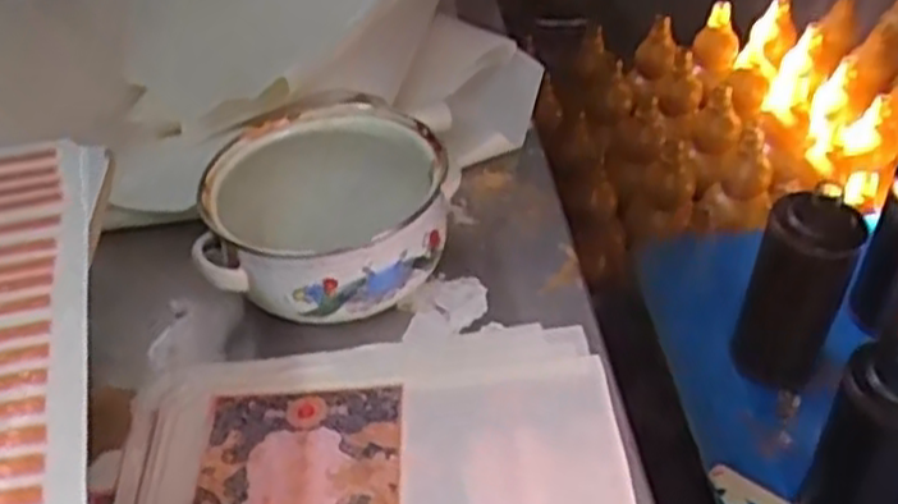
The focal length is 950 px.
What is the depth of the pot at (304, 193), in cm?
55.3
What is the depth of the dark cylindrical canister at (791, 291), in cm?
83.8
